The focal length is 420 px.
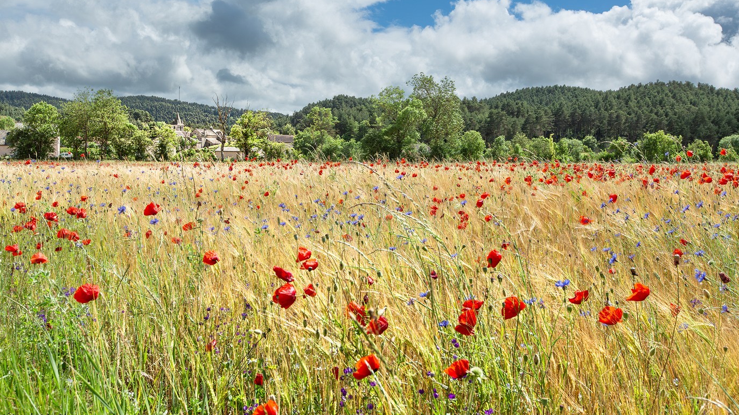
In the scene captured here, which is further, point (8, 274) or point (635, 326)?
point (8, 274)

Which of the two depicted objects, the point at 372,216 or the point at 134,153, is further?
the point at 134,153

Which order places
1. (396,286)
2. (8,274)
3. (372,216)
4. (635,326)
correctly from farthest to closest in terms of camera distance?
(372,216) > (8,274) > (396,286) > (635,326)

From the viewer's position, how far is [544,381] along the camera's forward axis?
140 centimetres

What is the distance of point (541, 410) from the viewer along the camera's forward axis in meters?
1.34

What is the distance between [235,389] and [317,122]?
76.7 metres

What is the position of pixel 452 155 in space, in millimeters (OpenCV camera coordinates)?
(10602, -6568, 53207)

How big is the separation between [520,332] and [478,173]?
618cm

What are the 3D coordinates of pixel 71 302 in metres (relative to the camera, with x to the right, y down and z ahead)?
(-1.46, 0.47, 2.03)

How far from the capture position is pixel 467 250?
9.20ft

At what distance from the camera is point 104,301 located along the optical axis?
2237 mm

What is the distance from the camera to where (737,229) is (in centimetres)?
333

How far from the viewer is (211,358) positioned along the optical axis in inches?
69.4

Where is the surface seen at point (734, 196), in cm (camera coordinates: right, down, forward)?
(364, -11, 415)

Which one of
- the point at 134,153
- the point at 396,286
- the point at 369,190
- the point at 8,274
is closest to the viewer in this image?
the point at 396,286

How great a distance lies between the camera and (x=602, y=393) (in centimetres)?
141

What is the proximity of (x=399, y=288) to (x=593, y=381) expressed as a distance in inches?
39.1

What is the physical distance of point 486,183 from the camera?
20.5ft

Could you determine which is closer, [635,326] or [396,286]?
[635,326]

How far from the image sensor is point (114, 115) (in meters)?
52.0

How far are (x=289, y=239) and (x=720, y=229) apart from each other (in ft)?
10.3

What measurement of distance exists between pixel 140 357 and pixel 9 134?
67.0 meters

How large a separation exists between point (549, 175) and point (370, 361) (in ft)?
20.3
